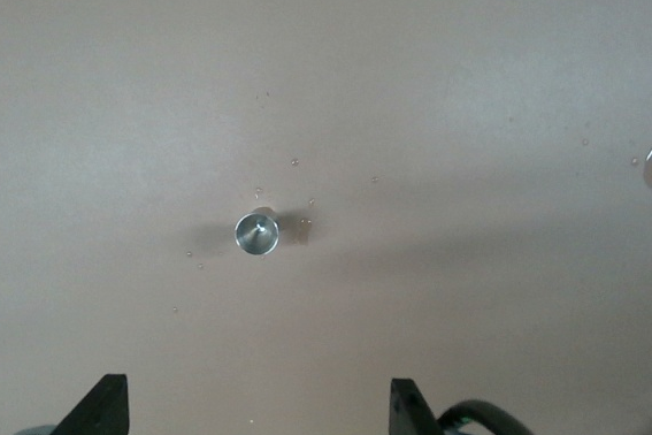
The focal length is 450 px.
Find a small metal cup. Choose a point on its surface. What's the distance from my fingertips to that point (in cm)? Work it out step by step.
Where the fingertips would meet: pixel (259, 400), depth: about 16.4 cm
Small metal cup: pixel (257, 229), depth: about 61.1 cm
Ahead = object depth - fingertip depth = 61.1 - 16.4 = 44.7 cm
Right of the fingertips: about -3.1 cm
Down from the fingertips: about -6.5 cm
Straight-line distance = sqrt(ahead^2 + right^2 + down^2) = sqrt(44.7^2 + (-3.1)^2 + (-6.5)^2) = 45.3 cm
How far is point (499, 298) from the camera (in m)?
0.63
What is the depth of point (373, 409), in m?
0.66
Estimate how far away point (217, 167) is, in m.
0.60
